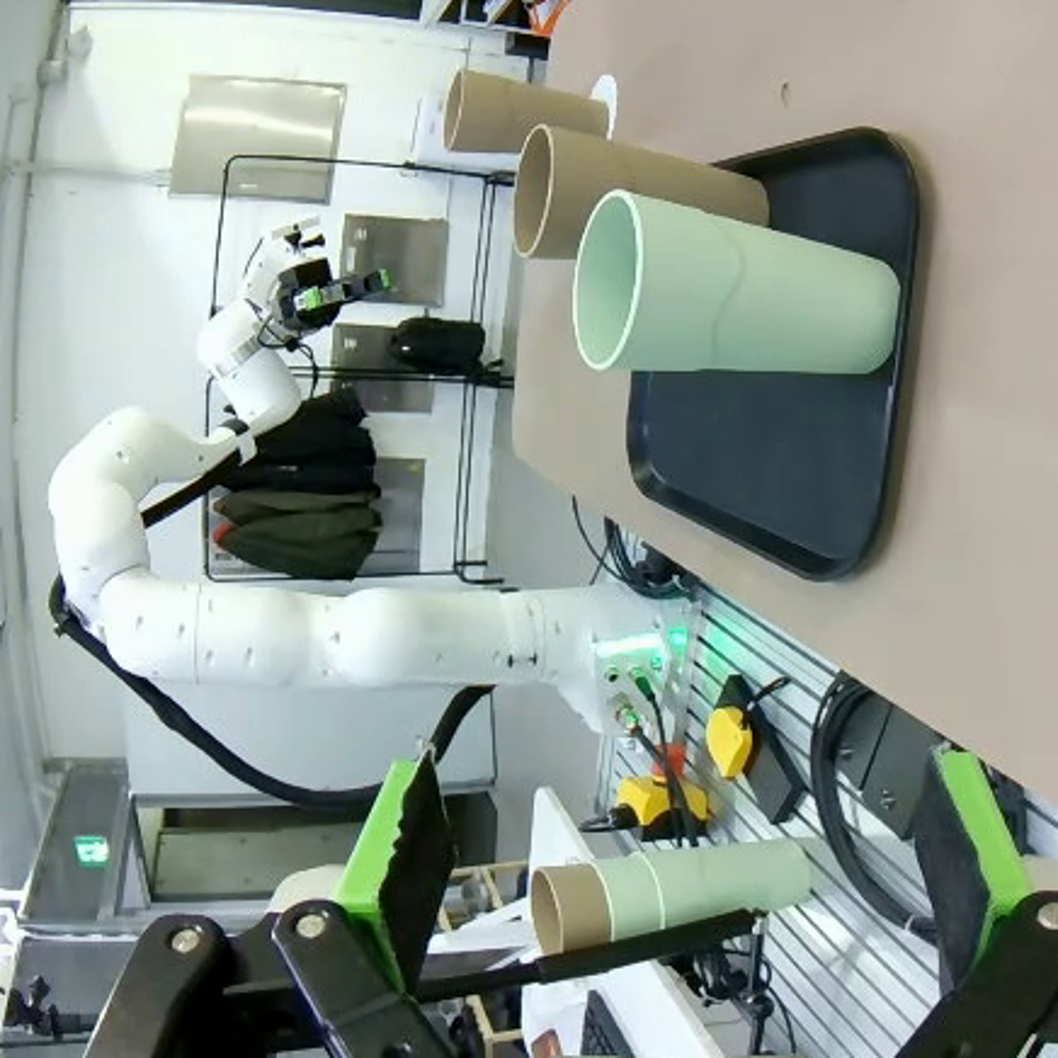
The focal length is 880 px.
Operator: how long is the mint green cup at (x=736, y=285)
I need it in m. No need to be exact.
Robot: Looks like 0.17m.
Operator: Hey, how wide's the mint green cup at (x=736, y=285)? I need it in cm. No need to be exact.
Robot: It measures about 7cm.
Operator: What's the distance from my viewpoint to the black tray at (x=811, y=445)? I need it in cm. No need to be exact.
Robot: Estimated at 53cm.
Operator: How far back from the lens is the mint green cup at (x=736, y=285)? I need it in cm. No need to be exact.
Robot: 40cm or so.
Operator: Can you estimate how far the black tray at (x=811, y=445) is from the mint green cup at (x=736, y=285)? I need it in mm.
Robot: That's roughly 160mm.
